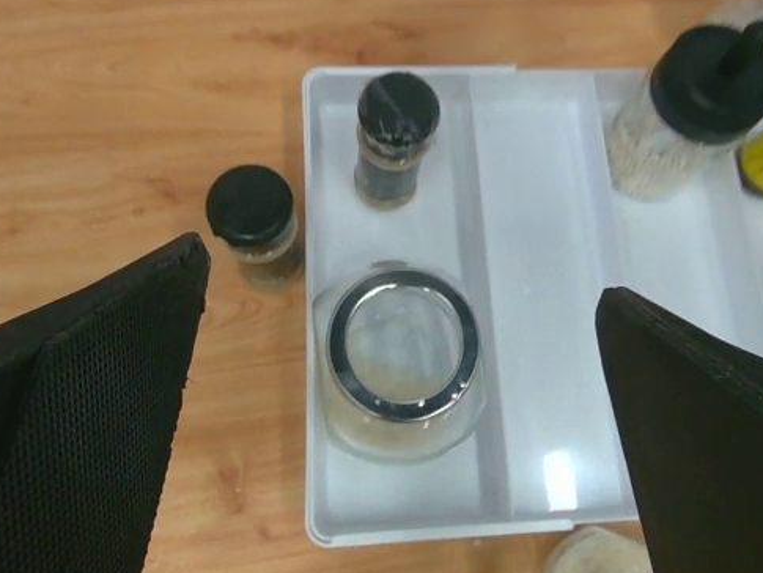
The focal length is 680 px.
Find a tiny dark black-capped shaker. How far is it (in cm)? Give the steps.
Location: (398, 99)
Endpoints: (357, 139), (430, 142)
Span in the image = √((430 - 357)² + (142 - 139)²) = 73 px
Actual span ≈ 3.7 cm
Depth = focal length × actual span / span in the image = 680 × 3.7 / 73 = 34.5 cm
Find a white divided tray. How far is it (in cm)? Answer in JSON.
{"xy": [518, 222], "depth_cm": 43.5}
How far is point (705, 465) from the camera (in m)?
0.097
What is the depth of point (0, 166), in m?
0.425
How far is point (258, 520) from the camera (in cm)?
36.7
